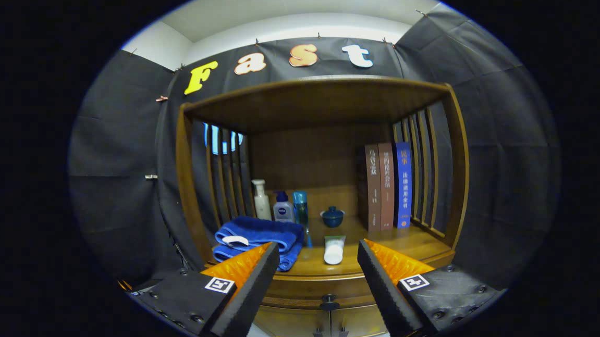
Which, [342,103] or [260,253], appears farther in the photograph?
[342,103]

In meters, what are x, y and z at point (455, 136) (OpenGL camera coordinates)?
(0.303, 0.080, -0.226)

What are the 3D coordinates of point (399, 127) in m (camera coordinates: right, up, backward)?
(0.355, 0.174, -0.527)

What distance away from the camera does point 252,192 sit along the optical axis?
1.905 ft

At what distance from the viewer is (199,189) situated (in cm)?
101.5

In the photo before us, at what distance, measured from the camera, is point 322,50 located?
1.033 metres

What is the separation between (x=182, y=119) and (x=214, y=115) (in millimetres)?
83

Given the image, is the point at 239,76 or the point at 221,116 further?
the point at 239,76

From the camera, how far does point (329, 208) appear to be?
1.641 ft

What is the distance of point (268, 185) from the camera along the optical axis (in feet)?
2.063

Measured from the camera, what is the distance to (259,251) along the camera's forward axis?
0.116 m

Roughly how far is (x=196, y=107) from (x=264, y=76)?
3.285 feet

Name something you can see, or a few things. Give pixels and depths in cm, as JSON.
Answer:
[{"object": "shelf roof", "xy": [313, 100], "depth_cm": 33.1}, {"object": "white tube", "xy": [334, 250], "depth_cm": 29.1}, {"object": "countertop", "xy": [313, 266], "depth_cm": 27.9}, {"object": "dark knob", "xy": [329, 299], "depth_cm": 22.4}, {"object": "small blue lidded bowl", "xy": [332, 216], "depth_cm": 46.7}, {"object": "folded blue towel", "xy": [256, 238], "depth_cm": 32.1}]

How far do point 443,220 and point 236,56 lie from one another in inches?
81.11

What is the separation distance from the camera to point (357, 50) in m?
1.010

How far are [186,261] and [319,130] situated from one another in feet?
4.937

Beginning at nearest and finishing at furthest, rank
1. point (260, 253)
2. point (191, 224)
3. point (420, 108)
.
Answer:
1. point (260, 253)
2. point (191, 224)
3. point (420, 108)

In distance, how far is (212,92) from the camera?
106.0cm
